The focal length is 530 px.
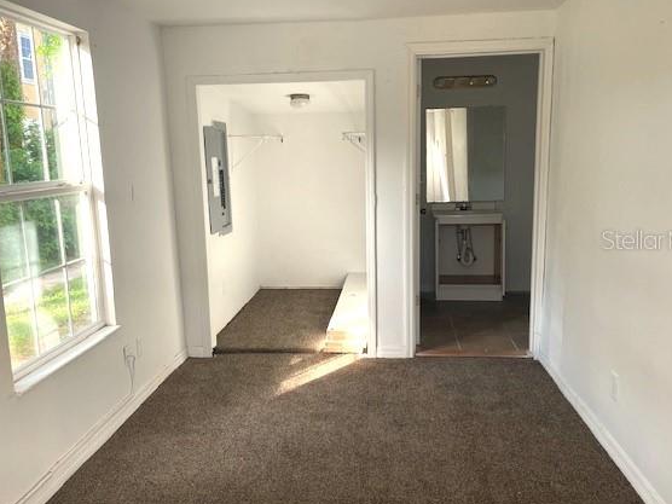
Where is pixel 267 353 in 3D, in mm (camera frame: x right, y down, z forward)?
(-500, 740, 3862)

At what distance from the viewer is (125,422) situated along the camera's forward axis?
2.89m

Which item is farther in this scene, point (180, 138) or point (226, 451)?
point (180, 138)

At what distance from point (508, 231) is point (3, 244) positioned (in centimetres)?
443

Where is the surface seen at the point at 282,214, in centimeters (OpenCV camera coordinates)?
(-58, -41, 567)

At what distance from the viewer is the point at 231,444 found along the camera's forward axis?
2.65 m

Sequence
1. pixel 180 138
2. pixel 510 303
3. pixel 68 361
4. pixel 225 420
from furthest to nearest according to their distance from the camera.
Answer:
pixel 510 303
pixel 180 138
pixel 225 420
pixel 68 361

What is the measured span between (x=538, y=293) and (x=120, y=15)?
3.11 m

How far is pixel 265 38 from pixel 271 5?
441 millimetres

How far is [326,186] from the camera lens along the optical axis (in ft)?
18.2

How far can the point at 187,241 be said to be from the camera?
3.72 meters

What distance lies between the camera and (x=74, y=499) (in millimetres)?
2241

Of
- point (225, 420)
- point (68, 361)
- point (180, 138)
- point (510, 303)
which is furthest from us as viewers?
point (510, 303)

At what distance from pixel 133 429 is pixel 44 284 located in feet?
3.09

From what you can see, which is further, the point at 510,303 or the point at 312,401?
the point at 510,303

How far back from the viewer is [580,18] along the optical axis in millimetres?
2839

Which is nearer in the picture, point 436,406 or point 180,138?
point 436,406

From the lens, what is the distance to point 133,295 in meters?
3.04

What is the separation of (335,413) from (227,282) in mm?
2008

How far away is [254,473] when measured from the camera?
7.88 feet

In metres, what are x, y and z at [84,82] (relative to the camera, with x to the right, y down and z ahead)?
(-1.27, -0.86, 2.63)

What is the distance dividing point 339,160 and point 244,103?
118cm

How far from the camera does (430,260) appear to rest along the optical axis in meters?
5.35
